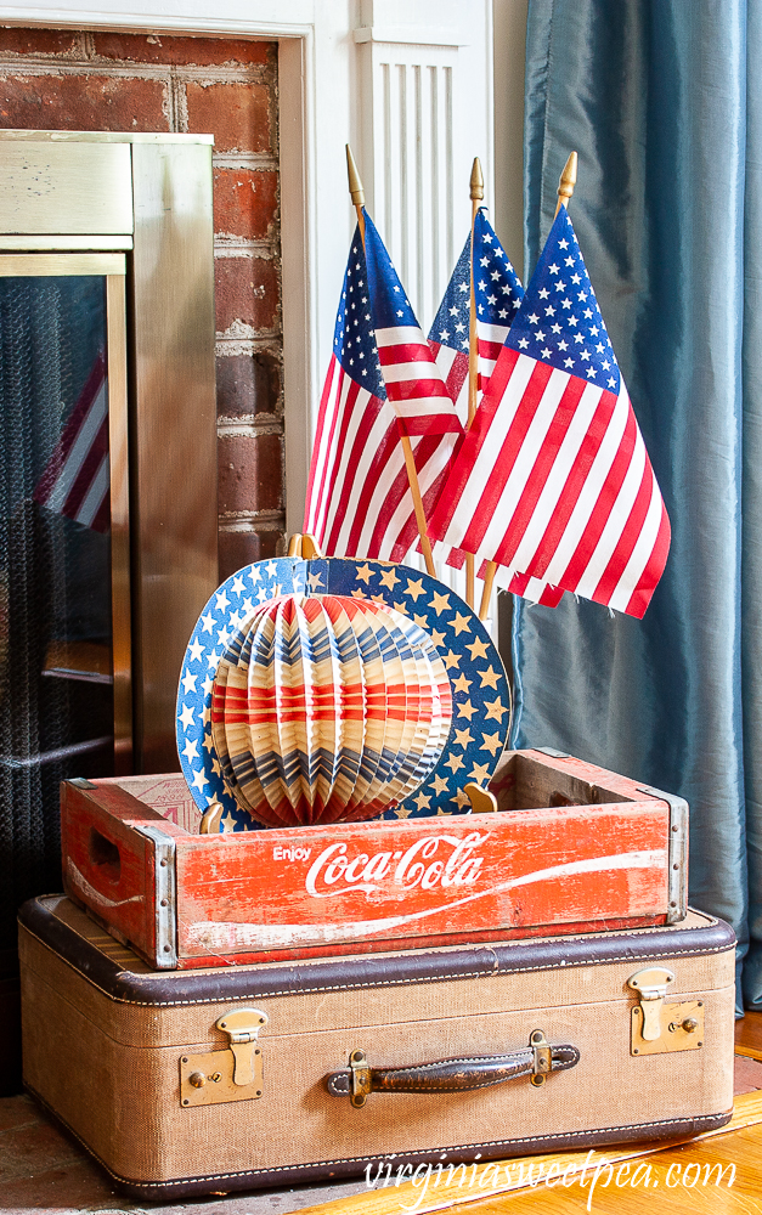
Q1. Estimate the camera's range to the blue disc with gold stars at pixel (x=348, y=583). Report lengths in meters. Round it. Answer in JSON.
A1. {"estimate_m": 1.95}

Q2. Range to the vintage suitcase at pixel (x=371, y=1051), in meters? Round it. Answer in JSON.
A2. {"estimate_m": 1.77}

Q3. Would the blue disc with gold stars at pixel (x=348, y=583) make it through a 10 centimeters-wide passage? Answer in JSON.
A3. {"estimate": false}

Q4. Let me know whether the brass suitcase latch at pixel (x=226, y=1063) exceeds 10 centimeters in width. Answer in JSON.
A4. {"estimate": false}

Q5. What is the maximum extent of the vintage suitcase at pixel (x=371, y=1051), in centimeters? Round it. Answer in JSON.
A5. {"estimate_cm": 56}

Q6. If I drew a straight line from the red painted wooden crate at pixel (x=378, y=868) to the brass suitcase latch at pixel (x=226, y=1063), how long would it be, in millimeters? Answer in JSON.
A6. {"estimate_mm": 192}

